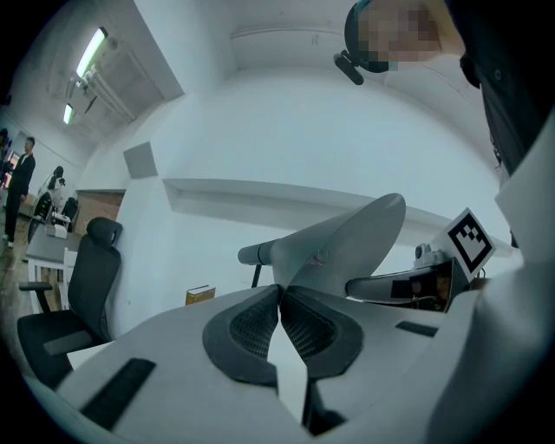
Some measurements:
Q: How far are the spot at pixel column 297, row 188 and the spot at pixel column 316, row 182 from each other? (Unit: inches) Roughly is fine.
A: 3in
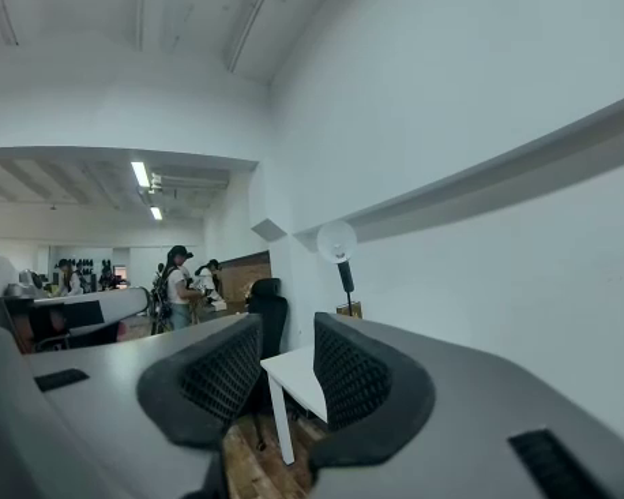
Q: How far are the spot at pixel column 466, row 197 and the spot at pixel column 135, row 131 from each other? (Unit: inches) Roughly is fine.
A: 78in
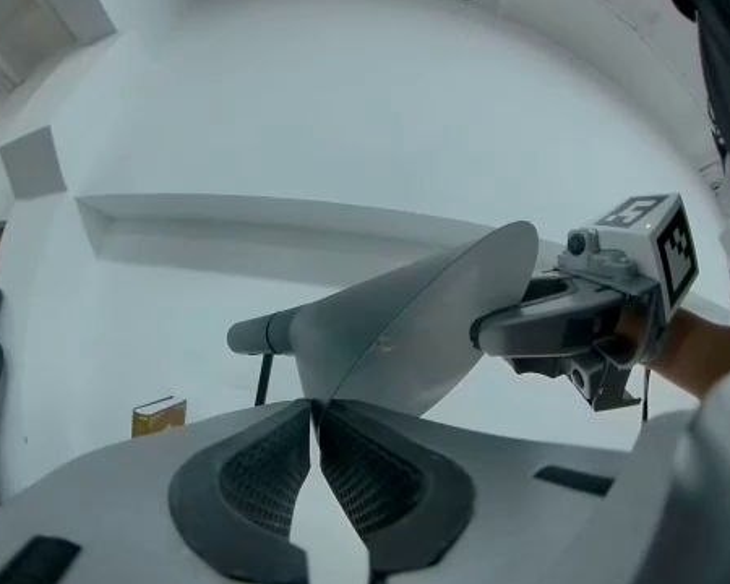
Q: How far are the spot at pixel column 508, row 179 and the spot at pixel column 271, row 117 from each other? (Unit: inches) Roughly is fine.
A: 25in
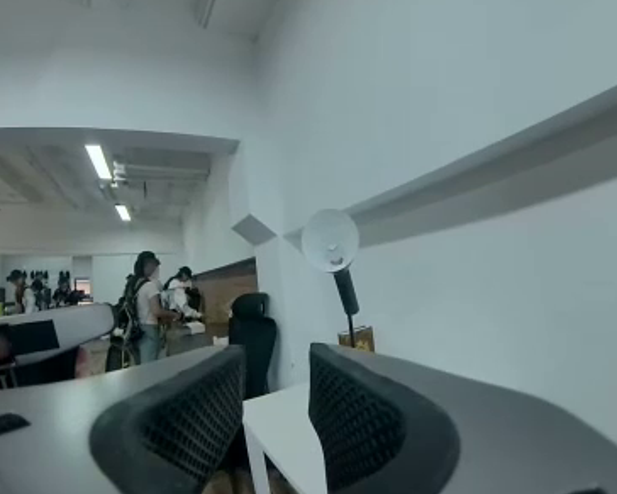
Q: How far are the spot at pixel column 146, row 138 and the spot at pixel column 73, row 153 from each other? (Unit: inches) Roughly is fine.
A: 126in
